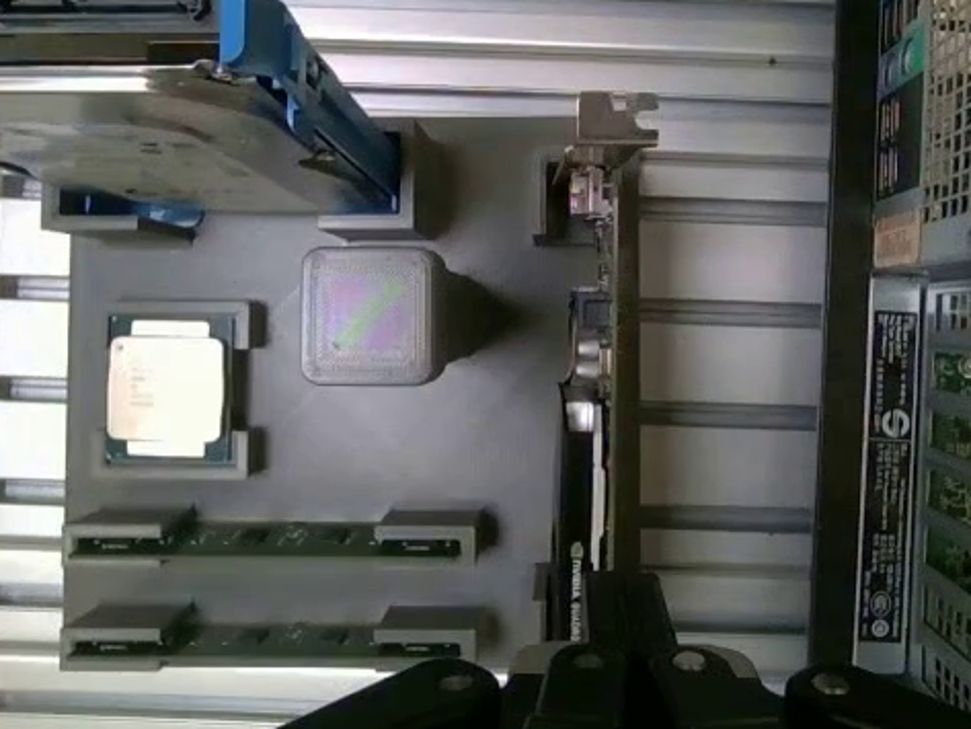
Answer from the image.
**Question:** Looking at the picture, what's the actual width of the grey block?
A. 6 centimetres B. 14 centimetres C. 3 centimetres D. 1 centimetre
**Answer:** C

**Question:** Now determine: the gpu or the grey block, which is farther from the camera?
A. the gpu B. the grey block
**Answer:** A

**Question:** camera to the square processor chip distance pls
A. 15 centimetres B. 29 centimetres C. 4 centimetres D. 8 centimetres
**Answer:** B

